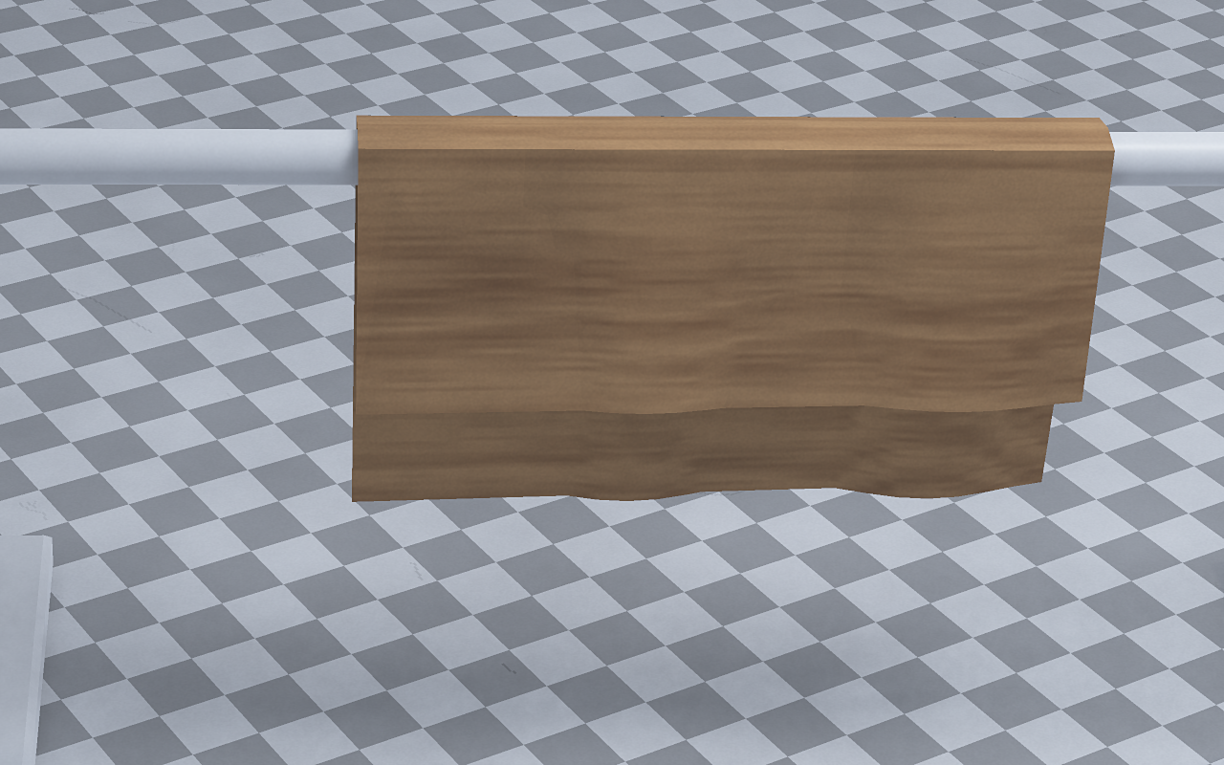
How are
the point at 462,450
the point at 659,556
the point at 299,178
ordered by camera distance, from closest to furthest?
1. the point at 299,178
2. the point at 462,450
3. the point at 659,556

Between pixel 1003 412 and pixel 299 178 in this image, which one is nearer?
pixel 299 178

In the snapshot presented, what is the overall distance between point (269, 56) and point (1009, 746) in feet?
1.443

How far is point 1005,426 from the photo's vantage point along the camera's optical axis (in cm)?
83.4

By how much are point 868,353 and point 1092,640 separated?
0.494 ft

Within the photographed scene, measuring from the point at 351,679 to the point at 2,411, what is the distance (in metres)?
0.163

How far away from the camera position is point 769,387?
0.795m

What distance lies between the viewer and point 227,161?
758 mm

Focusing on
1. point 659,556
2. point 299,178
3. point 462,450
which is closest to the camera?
point 299,178

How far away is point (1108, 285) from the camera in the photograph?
107.3 cm

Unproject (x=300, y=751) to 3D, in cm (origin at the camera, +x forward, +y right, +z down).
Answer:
(84.7, -7.7, 9.1)

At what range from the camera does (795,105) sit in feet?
3.848

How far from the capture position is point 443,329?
77.8 centimetres

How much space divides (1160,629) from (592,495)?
0.572 ft

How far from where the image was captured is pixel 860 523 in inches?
37.35

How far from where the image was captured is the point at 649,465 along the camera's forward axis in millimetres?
827

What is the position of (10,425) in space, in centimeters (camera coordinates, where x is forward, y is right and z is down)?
(97.2, -17.0, 1.2)

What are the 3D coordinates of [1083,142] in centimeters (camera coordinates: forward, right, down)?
(77.5, 10.6, -5.4)

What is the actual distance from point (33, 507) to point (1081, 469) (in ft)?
0.966

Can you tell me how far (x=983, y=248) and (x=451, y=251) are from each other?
121mm

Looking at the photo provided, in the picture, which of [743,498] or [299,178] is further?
[743,498]

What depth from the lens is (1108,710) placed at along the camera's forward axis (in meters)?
0.878

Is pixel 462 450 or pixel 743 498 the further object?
pixel 743 498
